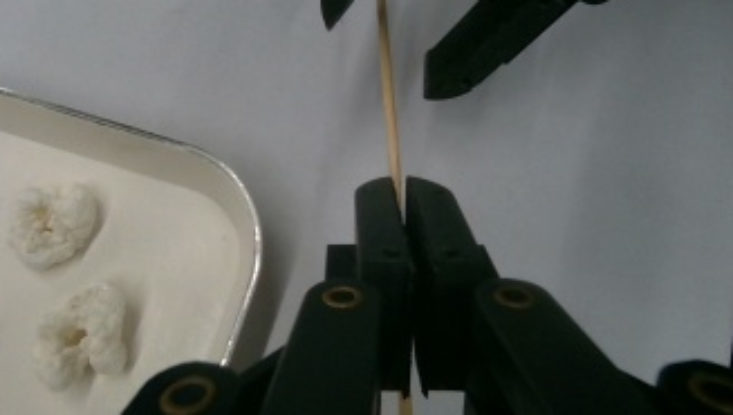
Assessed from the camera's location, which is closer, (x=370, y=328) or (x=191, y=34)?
(x=370, y=328)

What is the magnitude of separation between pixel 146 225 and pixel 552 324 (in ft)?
0.380

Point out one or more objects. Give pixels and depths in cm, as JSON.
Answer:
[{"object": "skewer", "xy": [386, 90], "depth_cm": 15.2}, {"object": "tray", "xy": [238, 247], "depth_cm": 13.8}]

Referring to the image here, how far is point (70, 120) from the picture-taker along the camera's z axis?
13.1 centimetres

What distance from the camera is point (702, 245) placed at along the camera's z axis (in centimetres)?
14.3

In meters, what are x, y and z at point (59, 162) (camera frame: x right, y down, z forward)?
(-0.093, -0.014, 0.143)

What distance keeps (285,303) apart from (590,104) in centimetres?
11.2

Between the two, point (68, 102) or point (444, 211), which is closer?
point (444, 211)

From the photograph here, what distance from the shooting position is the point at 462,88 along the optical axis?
0.424 feet

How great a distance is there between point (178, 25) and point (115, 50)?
22 mm

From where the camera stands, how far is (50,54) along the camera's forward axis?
0.155 meters

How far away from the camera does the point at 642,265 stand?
14.2 cm

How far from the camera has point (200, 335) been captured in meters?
0.132

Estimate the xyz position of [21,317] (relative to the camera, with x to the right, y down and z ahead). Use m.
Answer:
(-0.096, 0.031, 0.132)

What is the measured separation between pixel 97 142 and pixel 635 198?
15.9 cm

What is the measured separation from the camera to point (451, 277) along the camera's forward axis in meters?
0.074

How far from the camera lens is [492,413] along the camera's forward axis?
2.74 inches

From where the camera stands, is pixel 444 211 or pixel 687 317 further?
pixel 687 317
